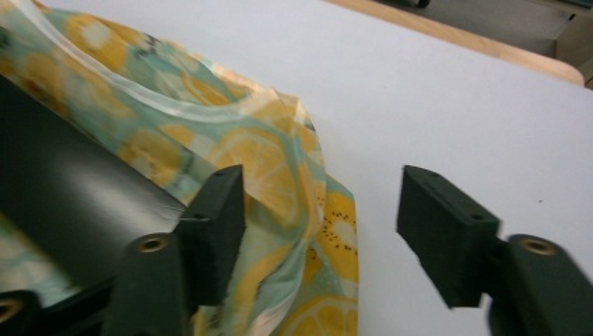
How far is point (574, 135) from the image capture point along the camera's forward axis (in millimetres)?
254

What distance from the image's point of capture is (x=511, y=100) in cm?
27.5

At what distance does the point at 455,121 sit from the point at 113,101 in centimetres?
24.9

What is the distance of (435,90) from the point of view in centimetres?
27.5

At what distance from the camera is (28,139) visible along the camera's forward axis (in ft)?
0.488

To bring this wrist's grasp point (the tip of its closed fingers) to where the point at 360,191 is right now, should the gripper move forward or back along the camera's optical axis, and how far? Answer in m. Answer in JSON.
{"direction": "forward", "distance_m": 0.096}

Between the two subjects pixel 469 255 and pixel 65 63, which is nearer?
pixel 469 255

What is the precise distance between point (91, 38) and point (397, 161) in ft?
0.674

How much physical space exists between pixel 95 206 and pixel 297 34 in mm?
255

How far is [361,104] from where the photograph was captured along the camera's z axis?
25.8 centimetres

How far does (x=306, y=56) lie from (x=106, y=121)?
0.612ft

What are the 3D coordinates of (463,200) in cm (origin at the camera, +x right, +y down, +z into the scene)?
(4.3, 0.8, 7.7)

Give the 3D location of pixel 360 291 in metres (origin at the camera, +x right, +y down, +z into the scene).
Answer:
(0.036, 0.070, 0.172)

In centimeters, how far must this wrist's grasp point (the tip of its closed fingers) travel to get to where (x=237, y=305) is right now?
6.0

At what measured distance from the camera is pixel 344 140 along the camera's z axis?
0.765ft

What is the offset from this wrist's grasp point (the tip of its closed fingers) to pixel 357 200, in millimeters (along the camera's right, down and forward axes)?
(32, 16, 91)

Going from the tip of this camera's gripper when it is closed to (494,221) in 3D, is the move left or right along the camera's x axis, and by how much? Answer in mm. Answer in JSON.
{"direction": "right", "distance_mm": 35}

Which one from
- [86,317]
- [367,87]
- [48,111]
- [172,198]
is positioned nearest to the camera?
[86,317]

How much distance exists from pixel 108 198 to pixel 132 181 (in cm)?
1.2

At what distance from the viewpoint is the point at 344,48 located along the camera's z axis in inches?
12.00

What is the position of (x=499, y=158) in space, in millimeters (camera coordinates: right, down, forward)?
(157, -7, 233)

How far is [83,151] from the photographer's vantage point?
14.6cm

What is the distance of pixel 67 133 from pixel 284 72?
17.6cm

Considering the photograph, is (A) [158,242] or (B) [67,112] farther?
(B) [67,112]

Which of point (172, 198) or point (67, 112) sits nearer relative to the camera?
point (172, 198)

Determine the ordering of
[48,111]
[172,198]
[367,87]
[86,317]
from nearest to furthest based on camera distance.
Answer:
[86,317] → [172,198] → [48,111] → [367,87]

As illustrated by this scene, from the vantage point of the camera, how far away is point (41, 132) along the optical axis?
152 mm
